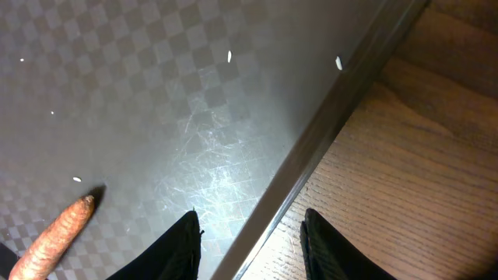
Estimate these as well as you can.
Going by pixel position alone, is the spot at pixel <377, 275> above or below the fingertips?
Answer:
The spot at pixel <377, 275> appears below the fingertips in the photo.
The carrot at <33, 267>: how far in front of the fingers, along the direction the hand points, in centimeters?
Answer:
Close to 7.2 cm.
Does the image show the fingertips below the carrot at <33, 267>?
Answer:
No.
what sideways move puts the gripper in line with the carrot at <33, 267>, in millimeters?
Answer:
Should be 177 mm left.
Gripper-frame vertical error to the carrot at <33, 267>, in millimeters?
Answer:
The gripper should go 113 mm down.
